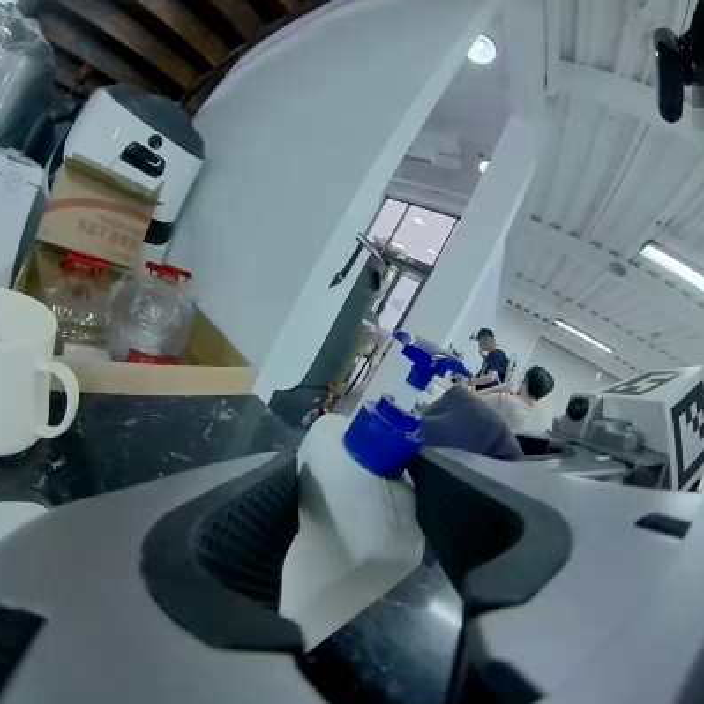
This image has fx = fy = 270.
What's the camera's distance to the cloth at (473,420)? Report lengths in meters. 0.129 m
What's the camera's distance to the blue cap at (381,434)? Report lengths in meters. 0.094 m
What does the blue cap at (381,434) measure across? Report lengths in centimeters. 2.7 cm
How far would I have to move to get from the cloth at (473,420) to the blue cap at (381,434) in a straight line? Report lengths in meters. 0.064 m
